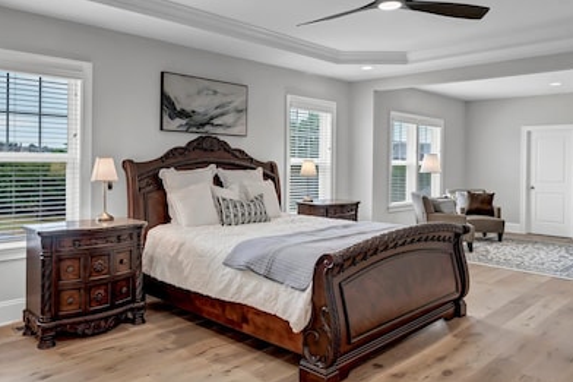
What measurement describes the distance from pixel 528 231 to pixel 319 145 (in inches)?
201

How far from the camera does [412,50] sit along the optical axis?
18.7 ft

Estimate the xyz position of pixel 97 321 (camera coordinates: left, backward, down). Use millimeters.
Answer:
(1398, -3462, 955)

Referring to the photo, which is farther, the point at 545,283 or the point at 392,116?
the point at 392,116

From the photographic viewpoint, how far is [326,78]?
655 centimetres

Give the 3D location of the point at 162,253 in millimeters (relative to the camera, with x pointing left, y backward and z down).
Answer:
(1038, -3954, 521)

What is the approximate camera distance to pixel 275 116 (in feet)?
19.1

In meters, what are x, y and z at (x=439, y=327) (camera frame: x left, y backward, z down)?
(-1.19, -4.09, 1.07)

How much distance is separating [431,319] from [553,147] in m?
6.62

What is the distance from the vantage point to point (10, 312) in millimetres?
3641

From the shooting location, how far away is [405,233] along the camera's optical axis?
358 centimetres

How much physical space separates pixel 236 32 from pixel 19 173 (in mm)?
2313

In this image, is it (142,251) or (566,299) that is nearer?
(142,251)

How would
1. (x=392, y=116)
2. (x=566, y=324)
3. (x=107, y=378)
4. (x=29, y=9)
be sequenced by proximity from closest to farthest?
(x=107, y=378) → (x=29, y=9) → (x=566, y=324) → (x=392, y=116)

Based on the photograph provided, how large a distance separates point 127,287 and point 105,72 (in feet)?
6.20

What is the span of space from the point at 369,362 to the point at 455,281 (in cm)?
133

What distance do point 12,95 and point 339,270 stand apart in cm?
285

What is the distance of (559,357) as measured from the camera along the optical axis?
3.55 metres

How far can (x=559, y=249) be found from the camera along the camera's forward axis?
25.6 feet

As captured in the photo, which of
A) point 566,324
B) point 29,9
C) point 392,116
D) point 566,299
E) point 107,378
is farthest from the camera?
point 392,116

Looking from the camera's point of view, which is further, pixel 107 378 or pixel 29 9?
pixel 29 9

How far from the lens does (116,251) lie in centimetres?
358

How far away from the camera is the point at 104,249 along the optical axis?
137 inches
